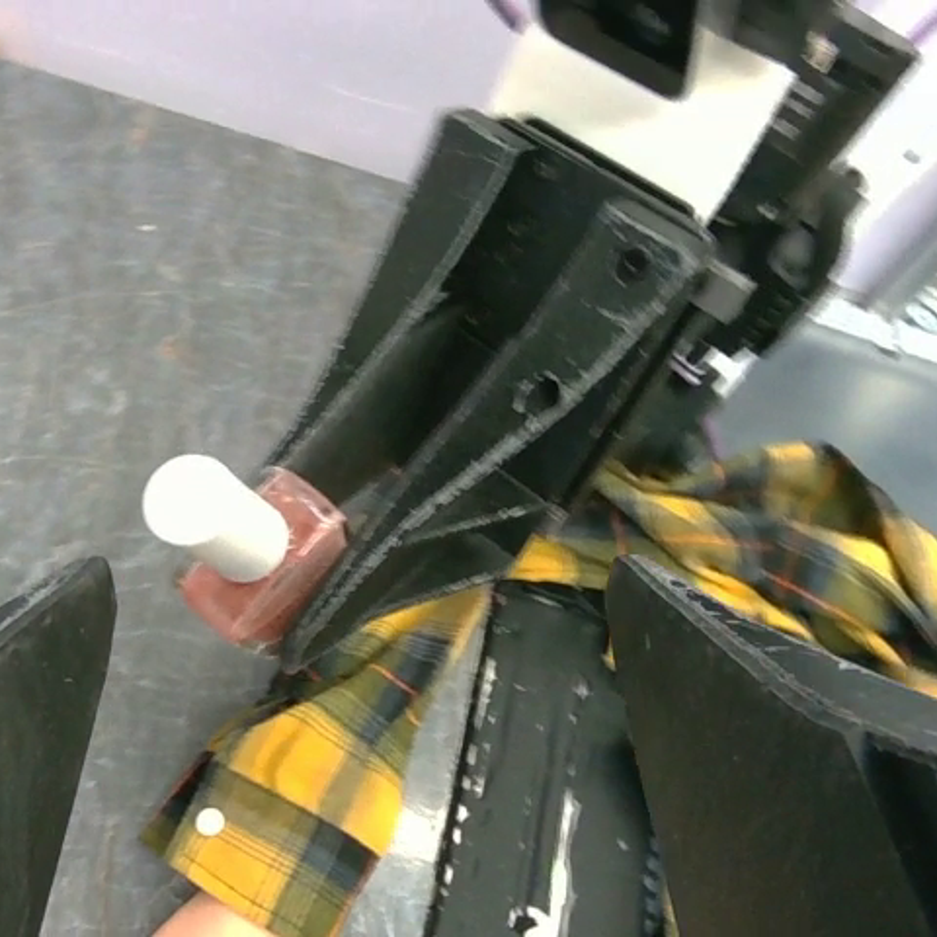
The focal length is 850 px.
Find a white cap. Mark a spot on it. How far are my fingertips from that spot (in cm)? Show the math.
Where the fingertips would meet: at (361, 576), depth ~ 14.9 cm
White cap: at (211, 518), depth ~ 14.0 cm
Ahead = object depth - fingertip depth = 14.0 - 14.9 = -0.9 cm
Right of the fingertips ~ -2.5 cm
Down from the fingertips ~ -1.1 cm
Distance = sqrt(ahead**2 + right**2 + down**2) = sqrt((-0.9)**2 + (-2.5)**2 + (-1.1)**2) = 2.9 cm
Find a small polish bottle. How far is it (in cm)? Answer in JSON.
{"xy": [264, 537], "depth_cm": 15.7}
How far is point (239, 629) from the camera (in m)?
0.172
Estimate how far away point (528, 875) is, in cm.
46.2
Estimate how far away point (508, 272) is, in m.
0.205
